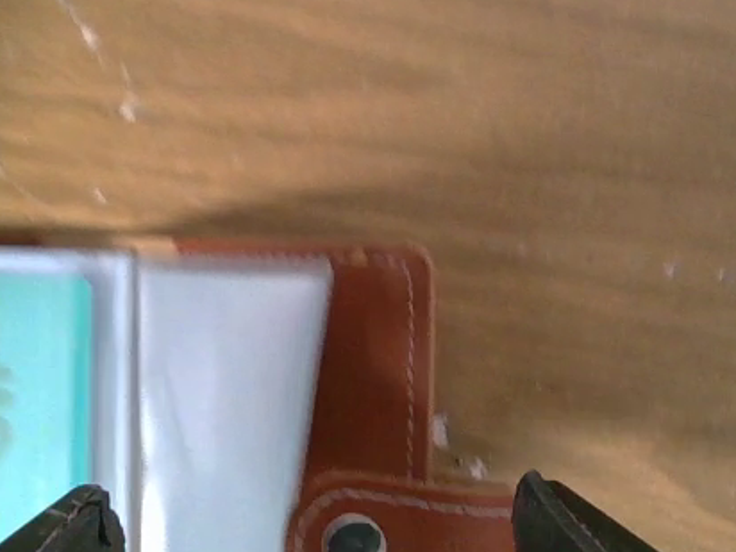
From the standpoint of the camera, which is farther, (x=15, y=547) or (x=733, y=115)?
(x=733, y=115)

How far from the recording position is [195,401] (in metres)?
0.145

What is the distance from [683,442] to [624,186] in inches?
2.08

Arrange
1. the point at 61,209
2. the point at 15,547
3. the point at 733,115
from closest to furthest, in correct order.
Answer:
the point at 15,547
the point at 733,115
the point at 61,209

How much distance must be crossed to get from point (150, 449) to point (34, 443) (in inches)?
1.11

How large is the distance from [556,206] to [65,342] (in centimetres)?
11.1

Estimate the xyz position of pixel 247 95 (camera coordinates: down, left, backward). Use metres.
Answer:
(-0.041, 0.028, -0.158)

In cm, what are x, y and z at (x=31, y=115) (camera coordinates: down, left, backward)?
(-4.0, 8.3, -16.7)

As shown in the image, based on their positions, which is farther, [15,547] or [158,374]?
[158,374]

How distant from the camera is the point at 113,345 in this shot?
0.498 ft

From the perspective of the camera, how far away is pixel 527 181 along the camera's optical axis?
0.149 meters

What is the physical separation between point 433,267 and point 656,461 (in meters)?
0.060

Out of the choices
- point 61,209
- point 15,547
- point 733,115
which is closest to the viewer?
point 15,547

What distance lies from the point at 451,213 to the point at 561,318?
3.2 centimetres

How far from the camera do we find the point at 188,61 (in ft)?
0.527

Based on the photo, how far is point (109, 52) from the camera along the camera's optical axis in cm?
16.4

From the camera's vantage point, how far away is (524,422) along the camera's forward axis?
0.489 ft

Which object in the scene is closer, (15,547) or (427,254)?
(15,547)

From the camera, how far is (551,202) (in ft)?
0.486

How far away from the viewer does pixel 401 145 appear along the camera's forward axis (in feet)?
0.502

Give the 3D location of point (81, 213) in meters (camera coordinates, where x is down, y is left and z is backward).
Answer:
(-0.015, 0.070, -0.165)

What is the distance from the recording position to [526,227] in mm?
149

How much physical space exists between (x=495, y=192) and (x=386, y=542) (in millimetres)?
75
